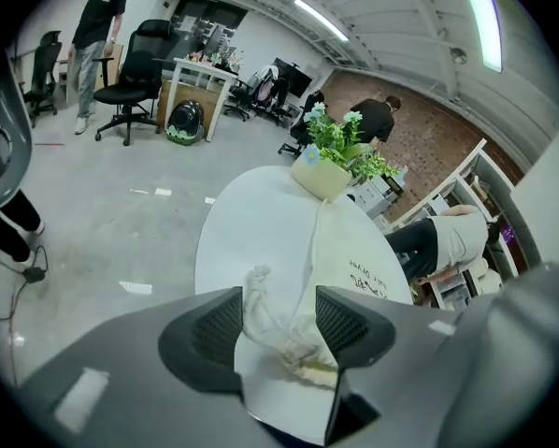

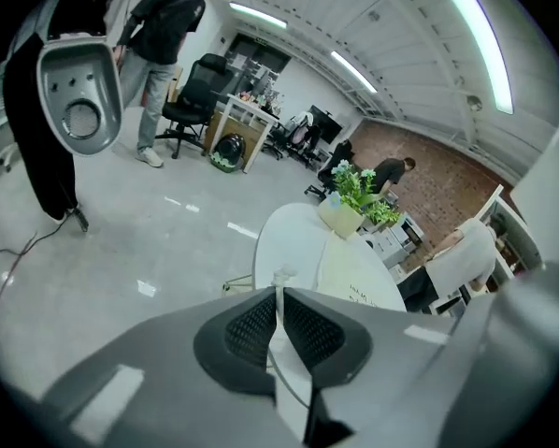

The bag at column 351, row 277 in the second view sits 26.0 cm from the camera.
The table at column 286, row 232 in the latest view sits 24.8 cm from the camera.
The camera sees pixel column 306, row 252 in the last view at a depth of 23.9 cm.
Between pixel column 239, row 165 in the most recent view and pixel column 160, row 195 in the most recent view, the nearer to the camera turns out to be pixel column 160, row 195 in the most recent view.
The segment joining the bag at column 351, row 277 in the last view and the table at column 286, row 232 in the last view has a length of 16.2 cm.
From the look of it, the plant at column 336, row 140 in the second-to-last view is 24.0 cm from the camera.
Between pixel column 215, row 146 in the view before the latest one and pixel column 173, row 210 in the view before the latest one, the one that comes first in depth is pixel column 173, row 210 in the view before the latest one.
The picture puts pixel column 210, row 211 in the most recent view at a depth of 100.6 cm.
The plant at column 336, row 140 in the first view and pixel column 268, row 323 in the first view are 30.3 cm apart.
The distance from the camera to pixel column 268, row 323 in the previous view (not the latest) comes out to 10.1 cm.
